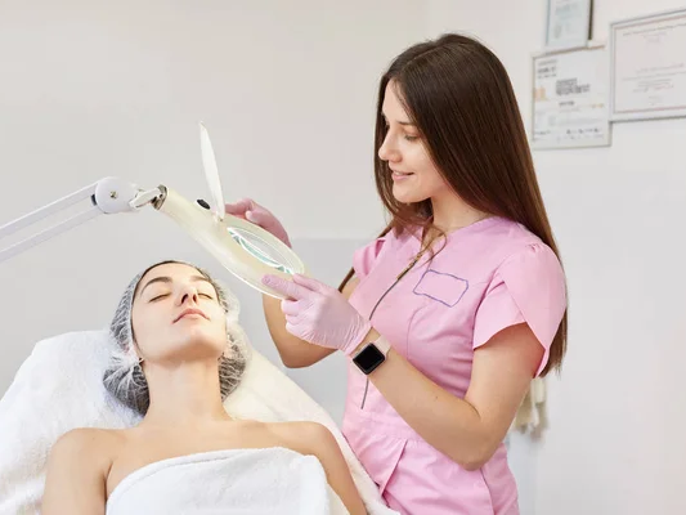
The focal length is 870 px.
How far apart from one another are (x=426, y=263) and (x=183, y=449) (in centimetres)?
54

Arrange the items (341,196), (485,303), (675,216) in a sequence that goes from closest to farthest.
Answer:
1. (485,303)
2. (675,216)
3. (341,196)

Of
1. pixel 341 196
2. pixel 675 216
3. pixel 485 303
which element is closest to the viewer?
pixel 485 303

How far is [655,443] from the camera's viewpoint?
2107 mm

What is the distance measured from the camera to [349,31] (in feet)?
8.41

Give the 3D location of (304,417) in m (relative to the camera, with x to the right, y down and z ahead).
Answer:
(-0.08, 0.33, 1.79)

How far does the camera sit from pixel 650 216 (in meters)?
2.10

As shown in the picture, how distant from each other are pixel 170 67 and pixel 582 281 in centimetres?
121

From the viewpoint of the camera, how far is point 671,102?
2.03m

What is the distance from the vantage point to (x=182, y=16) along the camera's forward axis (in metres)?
2.25

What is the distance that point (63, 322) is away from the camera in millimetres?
2117

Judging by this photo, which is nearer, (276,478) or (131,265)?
(276,478)

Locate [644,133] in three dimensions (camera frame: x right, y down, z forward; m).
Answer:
(0.73, -0.30, 2.12)

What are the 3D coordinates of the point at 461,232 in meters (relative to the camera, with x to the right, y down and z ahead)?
(0.21, -0.04, 1.54)

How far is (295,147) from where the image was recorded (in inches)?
97.5

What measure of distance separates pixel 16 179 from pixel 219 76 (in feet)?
1.97

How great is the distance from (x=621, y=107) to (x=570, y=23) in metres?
0.29

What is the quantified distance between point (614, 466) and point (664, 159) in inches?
30.9

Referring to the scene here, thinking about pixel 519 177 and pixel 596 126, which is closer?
pixel 519 177

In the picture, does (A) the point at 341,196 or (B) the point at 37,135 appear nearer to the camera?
(B) the point at 37,135

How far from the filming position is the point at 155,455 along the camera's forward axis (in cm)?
150

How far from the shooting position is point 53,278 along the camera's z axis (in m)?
2.09

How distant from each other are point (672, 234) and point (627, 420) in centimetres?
48
